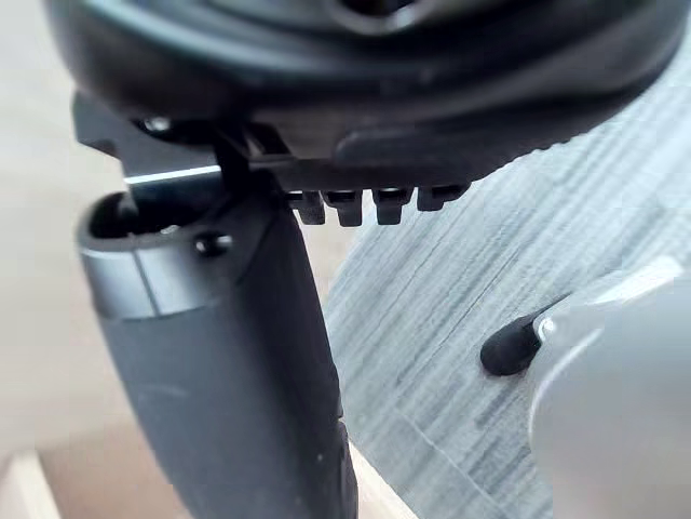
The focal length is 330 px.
Query: Okay, the spot at 320,384 versus the spot at 649,62: which one's closer to the camera? Tell me briefly.
Result: That would be the spot at 649,62.
Query: Quick one: depth of the spot at 376,493? Give it in centimeters. Tell me briefly.
Result: The spot at 376,493 sits about 55.9 centimeters away.
Query: Less than 79 centimeters from the camera: is that where the spot at 380,284 is?
Result: Yes
